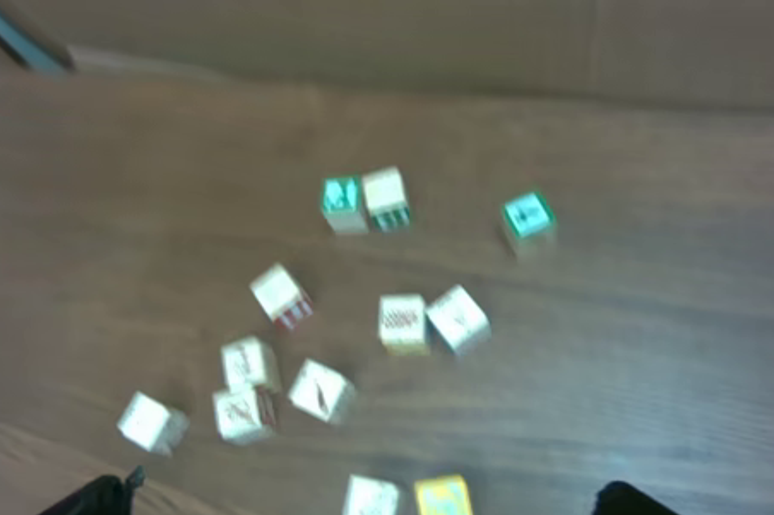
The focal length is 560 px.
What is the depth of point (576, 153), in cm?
42.7
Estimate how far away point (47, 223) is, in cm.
55.3
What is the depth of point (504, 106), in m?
0.459
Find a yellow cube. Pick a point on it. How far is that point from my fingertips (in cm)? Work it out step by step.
Where the fingertips would meet: at (375, 509), depth ≈ 9.5 cm
Yellow cube: at (440, 493), depth ≈ 33.3 cm
Forward = object depth − fingertip depth = 33.3 − 9.5 = 23.8 cm
Right of the fingertips ≈ 3.9 cm
Down from the fingertips ≈ 7.8 cm
Total distance = √(forward² + right² + down²) = √(23.8² + 3.9² + 7.8²) = 25.3 cm
